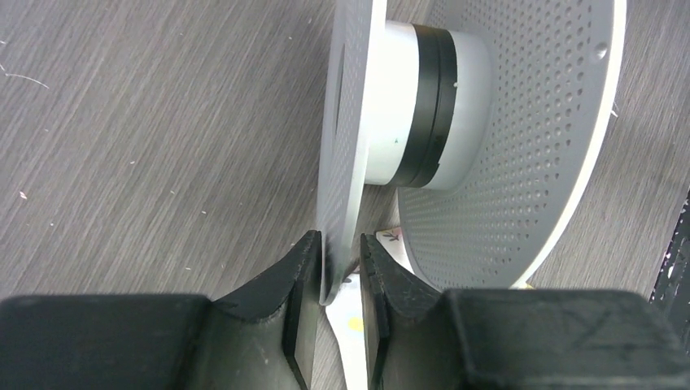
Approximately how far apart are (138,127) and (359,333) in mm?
224

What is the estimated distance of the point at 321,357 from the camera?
26.7 centimetres

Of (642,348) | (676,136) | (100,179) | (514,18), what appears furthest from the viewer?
(676,136)

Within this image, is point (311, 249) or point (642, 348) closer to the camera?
point (642, 348)

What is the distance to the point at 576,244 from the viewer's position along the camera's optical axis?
303mm

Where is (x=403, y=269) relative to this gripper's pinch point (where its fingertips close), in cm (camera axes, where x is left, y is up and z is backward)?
(-1.9, -0.2, 5.1)

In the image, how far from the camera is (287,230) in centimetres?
27.0

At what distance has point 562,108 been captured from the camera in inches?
4.35

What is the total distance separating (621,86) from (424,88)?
28.3cm

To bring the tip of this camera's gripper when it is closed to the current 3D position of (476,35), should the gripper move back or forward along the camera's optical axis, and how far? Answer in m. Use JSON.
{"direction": "forward", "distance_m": 0.019}

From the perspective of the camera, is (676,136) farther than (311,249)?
Yes

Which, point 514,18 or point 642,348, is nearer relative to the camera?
point 642,348

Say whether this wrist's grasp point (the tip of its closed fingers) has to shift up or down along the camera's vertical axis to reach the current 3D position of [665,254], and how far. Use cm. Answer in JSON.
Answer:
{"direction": "down", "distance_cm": 3.4}

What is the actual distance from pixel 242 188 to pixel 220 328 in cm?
23.8

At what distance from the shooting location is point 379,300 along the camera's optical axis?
79 millimetres

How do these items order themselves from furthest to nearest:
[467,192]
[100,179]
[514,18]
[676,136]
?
[676,136], [100,179], [467,192], [514,18]

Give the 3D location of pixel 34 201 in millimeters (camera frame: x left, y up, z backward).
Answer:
(221, -3, -248)

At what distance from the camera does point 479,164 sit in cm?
15.8

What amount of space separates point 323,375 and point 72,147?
251 millimetres

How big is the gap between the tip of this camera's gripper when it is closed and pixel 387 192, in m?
0.140

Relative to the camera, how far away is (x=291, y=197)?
10.72 inches

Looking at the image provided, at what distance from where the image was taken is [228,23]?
27.4cm

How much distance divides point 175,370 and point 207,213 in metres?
0.249

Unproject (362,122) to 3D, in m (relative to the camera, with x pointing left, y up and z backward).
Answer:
(-0.005, 0.020, -0.095)

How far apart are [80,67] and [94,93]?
0.022 m

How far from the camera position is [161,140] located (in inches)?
10.30

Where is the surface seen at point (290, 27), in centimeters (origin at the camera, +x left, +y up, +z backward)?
(4.3, 13.6, -28.0)
